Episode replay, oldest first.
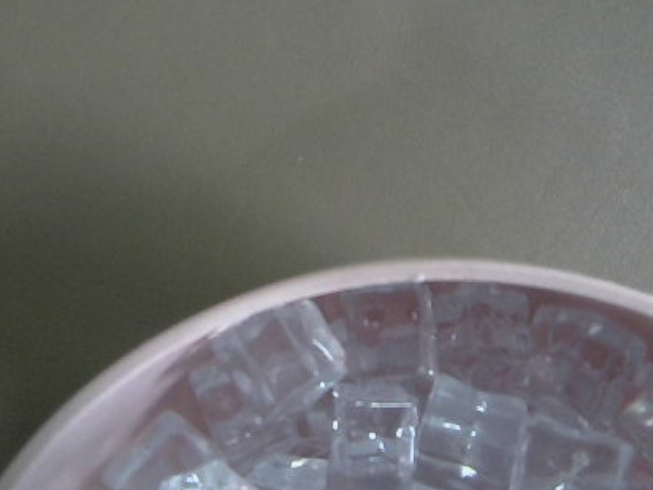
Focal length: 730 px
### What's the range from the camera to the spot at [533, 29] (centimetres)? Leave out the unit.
21.4

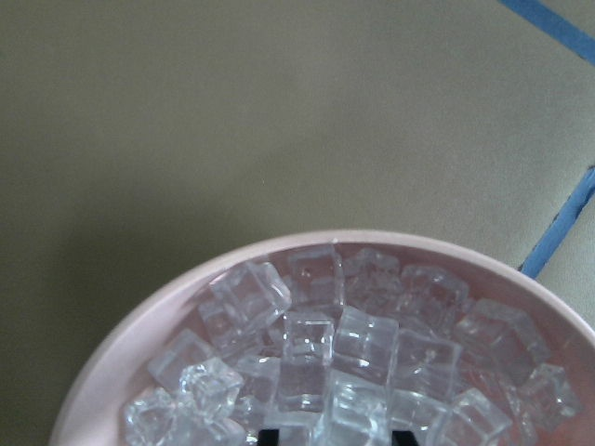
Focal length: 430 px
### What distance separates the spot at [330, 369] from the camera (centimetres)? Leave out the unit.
17.5

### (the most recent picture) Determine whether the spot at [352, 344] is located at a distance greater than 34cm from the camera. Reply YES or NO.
NO.

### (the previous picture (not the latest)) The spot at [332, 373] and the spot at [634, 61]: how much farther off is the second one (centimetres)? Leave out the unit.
3.6

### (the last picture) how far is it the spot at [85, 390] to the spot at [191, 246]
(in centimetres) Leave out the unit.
10.3

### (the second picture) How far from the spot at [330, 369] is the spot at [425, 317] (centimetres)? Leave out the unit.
4.4

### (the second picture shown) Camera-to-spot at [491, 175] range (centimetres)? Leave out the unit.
22.2

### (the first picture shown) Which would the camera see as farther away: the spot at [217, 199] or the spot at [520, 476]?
spot at [217, 199]

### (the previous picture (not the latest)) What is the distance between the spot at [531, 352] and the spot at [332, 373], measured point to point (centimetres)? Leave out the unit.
4.9

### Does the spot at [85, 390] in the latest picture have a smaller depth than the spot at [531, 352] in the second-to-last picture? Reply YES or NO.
YES.

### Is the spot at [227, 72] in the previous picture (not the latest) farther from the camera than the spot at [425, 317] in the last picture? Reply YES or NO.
YES.

